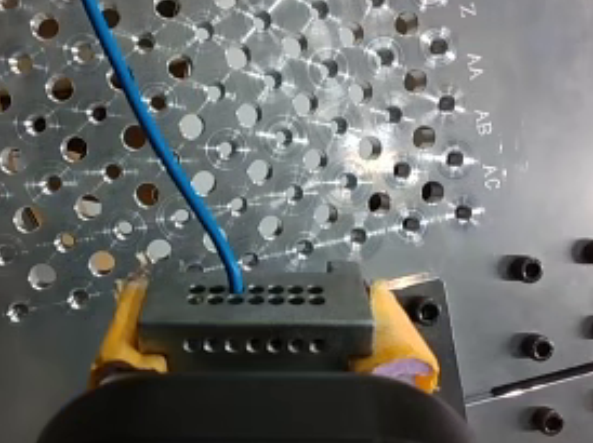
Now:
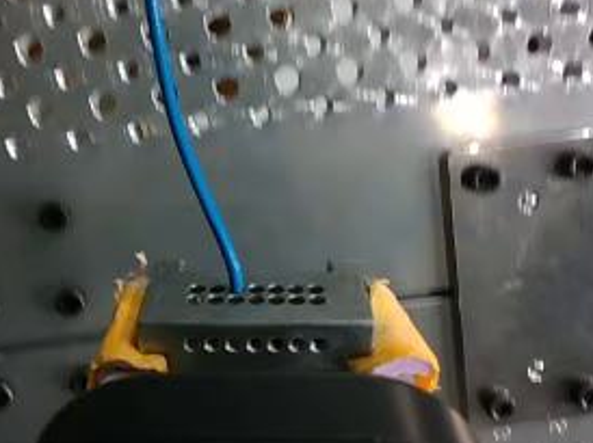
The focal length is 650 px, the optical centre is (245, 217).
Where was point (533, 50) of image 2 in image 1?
[374, 209]
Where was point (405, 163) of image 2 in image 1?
hidden
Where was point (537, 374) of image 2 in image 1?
out of view
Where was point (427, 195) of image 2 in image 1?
hidden
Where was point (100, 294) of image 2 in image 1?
out of view
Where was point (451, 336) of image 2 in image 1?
out of view
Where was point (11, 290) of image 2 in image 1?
out of view
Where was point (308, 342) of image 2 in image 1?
moved
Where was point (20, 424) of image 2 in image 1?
out of view
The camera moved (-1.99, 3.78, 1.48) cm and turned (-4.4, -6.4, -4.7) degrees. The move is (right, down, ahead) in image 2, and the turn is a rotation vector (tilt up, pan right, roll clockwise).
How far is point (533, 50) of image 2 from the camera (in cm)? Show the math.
Same point in image 1: (374, 209)
Lens distortion: small
Corrected for the turn = (374, 209) rotated by (4.4, 6.4, 4.7) degrees = (454, 172)
Disparity in y = 172 - 50 = 122 px
Pixels from centre = 172 - 217 = -45 px
Depth = (focal length * move down - pixels from centre * move ahead) / disparity = (650 * 3.78 - (-45) * 1.48) / 122 = (2457 - (-66.6)) / 122 = 2523.6 / 122 = 20.7 cm
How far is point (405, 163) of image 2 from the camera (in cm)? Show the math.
Same point in image 1: hidden, so can't triangulate
Depth ~ 21.5 cm
